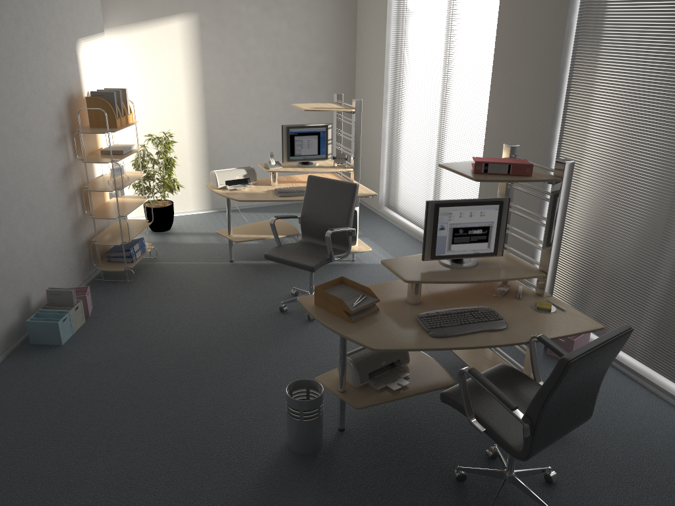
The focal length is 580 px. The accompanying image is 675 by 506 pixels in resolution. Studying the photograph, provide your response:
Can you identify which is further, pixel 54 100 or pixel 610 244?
pixel 54 100

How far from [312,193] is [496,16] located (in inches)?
85.7

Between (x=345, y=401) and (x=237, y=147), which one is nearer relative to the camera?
(x=345, y=401)

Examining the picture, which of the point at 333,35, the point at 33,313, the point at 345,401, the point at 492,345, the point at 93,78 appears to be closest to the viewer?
the point at 492,345

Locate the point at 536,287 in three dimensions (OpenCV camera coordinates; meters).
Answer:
(1.22, 0.21, 3.59)

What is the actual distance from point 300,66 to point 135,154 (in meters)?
2.26

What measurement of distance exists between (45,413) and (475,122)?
4.21m

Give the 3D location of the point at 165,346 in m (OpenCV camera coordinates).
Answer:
(-1.28, 0.69, 4.35)

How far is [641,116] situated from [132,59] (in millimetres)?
5141

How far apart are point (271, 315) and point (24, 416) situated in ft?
6.28

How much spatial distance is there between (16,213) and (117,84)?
270cm

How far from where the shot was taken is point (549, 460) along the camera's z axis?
10.8ft

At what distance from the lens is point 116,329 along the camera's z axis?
4573 millimetres

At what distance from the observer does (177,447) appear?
3337mm

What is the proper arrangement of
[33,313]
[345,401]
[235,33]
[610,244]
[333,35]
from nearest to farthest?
[345,401]
[610,244]
[33,313]
[235,33]
[333,35]

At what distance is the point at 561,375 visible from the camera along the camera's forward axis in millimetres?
2337

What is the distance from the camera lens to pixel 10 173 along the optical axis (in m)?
4.19

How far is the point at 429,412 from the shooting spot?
3662 mm

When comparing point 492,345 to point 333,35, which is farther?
point 333,35

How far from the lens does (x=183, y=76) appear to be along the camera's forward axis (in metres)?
6.71

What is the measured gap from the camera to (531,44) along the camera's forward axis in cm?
455

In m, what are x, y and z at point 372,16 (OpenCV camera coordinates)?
(0.42, -2.79, 6.88)

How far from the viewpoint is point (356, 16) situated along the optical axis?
7.25 metres
